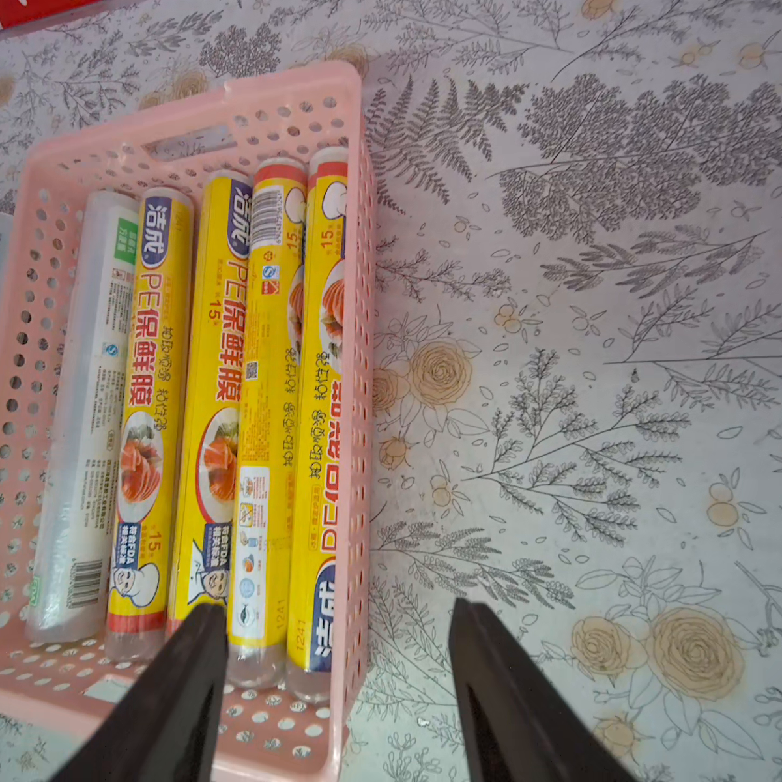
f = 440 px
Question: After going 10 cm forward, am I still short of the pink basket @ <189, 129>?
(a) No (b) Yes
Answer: b

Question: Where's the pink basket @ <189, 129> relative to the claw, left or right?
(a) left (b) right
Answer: a

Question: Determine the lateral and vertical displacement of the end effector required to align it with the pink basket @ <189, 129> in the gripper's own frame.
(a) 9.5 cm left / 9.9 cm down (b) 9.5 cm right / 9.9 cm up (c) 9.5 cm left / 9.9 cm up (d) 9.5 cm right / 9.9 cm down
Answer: c

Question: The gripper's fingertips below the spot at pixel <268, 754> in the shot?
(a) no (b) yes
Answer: a

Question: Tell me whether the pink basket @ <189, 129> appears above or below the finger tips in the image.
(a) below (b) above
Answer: b

